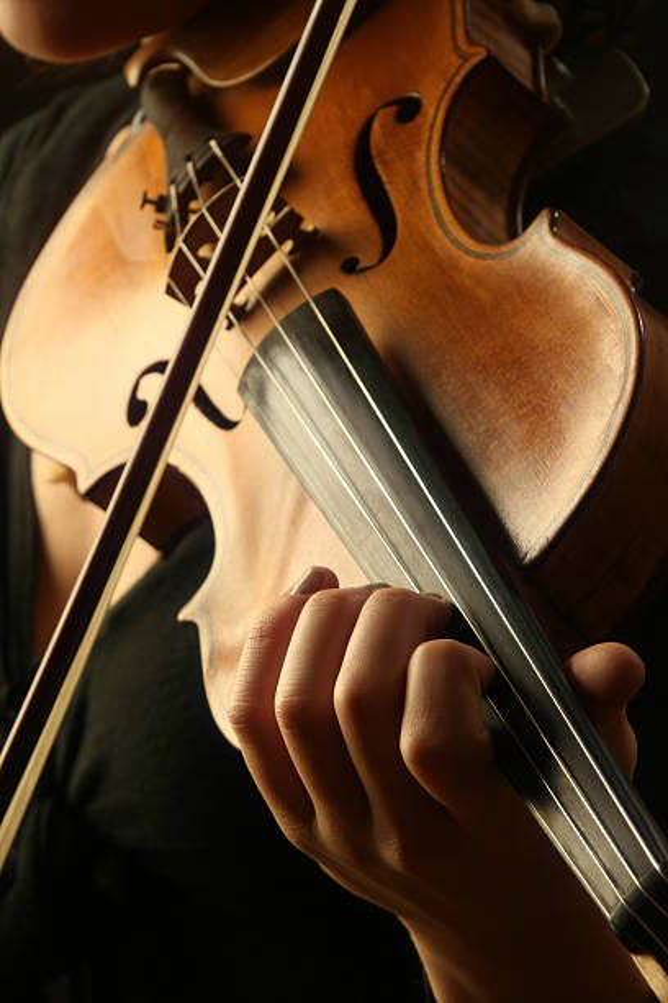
measured depth of the f-hole at (375, 181) = 47.3 centimeters
